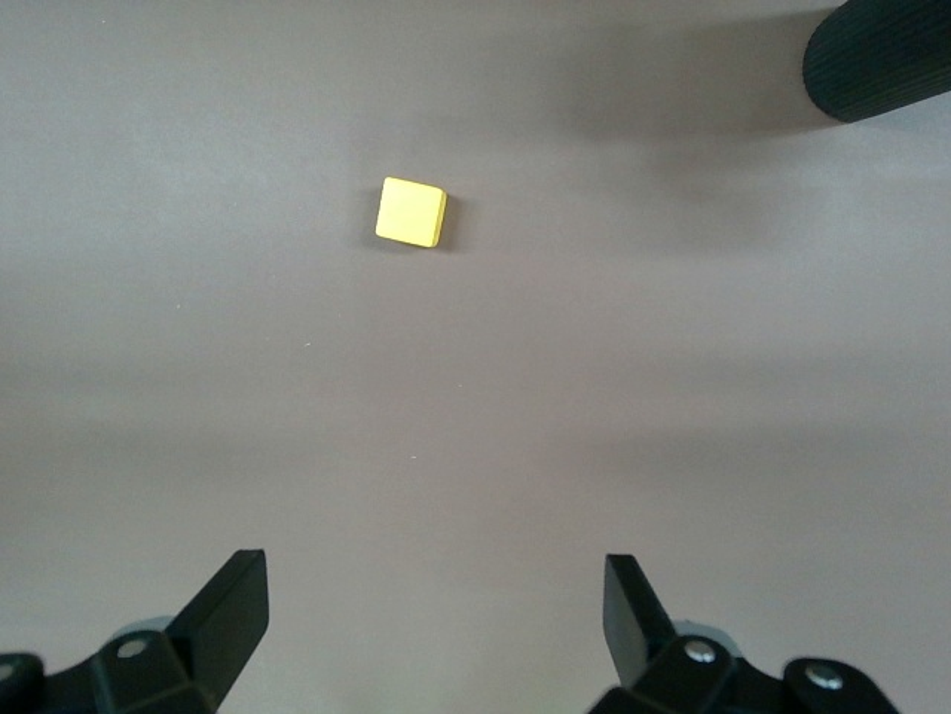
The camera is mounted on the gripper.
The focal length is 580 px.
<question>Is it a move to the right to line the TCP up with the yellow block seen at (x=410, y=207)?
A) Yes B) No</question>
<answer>B</answer>
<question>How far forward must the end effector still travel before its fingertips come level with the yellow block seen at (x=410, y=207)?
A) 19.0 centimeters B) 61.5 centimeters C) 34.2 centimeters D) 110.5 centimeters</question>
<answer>C</answer>
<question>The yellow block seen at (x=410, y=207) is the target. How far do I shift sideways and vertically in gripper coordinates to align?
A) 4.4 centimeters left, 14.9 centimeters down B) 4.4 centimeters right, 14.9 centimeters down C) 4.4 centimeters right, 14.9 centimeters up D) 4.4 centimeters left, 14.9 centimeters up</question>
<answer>D</answer>
